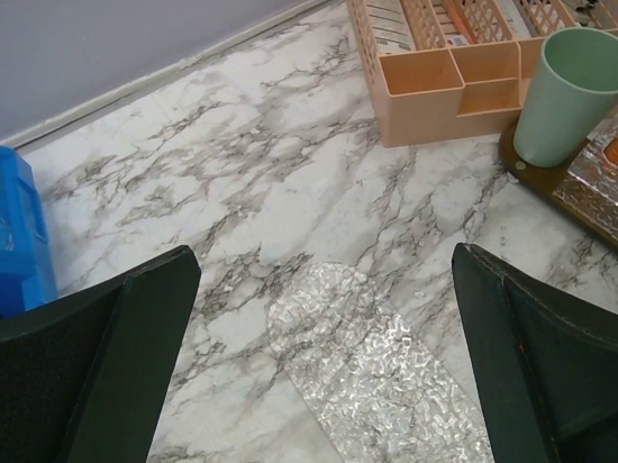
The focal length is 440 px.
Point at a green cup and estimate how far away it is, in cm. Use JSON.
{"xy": [587, 70], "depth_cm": 43.8}
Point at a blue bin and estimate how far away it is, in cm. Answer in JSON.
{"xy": [18, 274], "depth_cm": 38.3}
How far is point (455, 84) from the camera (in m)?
0.49
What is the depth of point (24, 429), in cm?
6.9
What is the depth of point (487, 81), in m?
0.50
